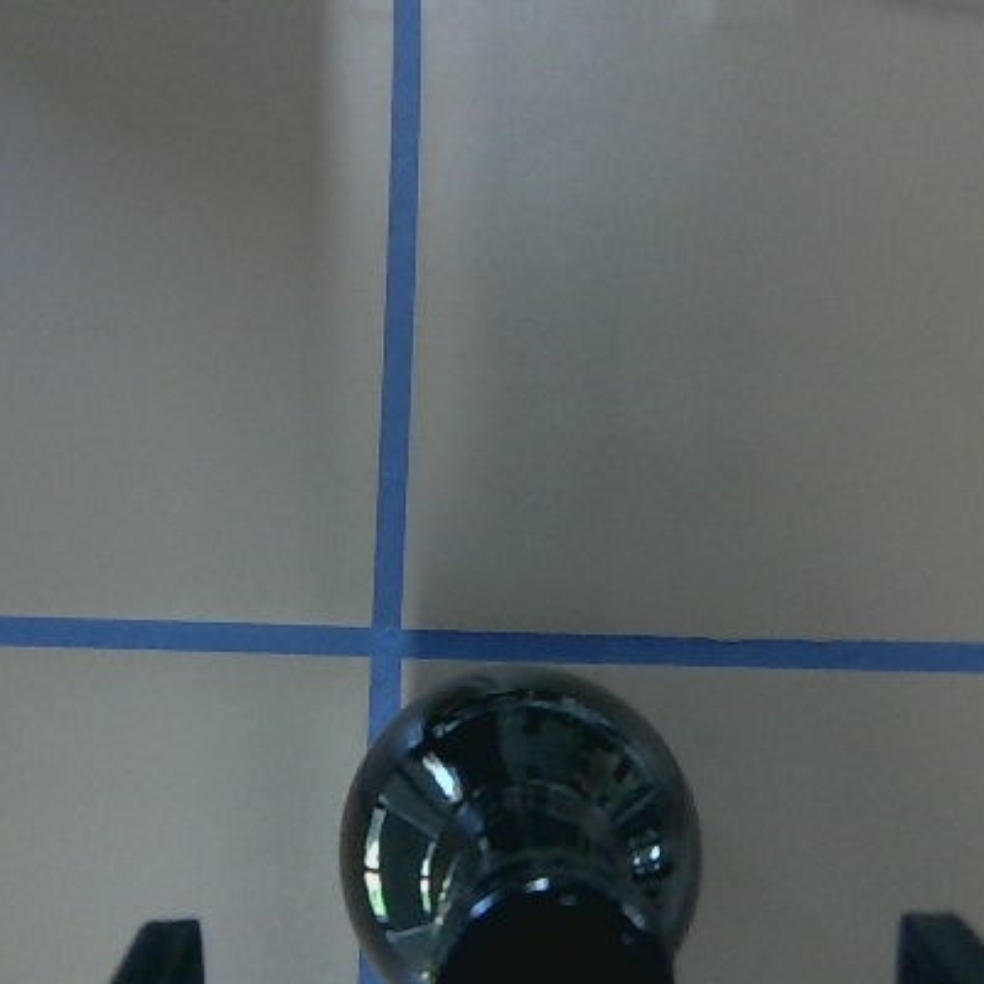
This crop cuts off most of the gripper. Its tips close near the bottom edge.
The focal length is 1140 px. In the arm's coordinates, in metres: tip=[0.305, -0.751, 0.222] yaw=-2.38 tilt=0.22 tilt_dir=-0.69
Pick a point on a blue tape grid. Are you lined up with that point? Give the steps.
Blue tape grid: pixel (384, 640)
Spot straight below the gripper: (542, 943)
Error right in the picture ≈ -0.041 m
Error up in the picture ≈ 0.047 m
Picture right, in the arm's axes = (cos(yaw), sin(yaw)) = (cos(-2.38), sin(-2.38)) = (-0.724, -0.690)
Picture up, in the arm's axes = (-sin(yaw), cos(yaw)) = (0.690, -0.724)
Move = error right × picture right + error up × picture up = -0.041 × (-0.724, -0.690) + 0.047 × (0.690, -0.724) = (0.062, -0.006) m
Target = tip + move = (0.305, -0.751) + (0.062, -0.006) = (0.367, -0.757) m
Distance to move = √(0.062² + (-0.006)²) = 0.062 m
Lined up (within 0.02 m)? 0.062 ≥ 0.02, so no
